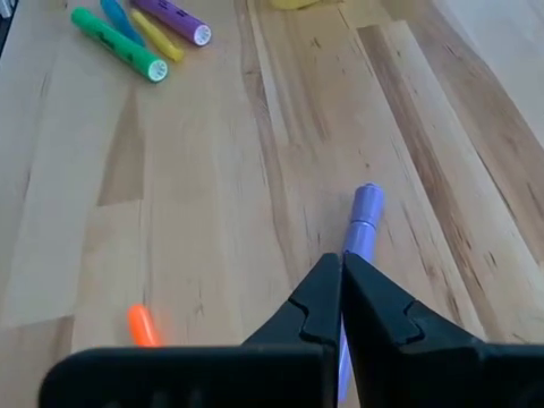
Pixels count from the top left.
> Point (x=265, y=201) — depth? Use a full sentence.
The depth of point (x=265, y=201) is 24.0 centimeters.
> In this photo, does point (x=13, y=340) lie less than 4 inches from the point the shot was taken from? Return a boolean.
false
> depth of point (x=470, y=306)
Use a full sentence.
The z-distance from the camera to point (x=470, y=306) is 18.8 centimeters.
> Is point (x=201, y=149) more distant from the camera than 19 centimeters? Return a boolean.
true
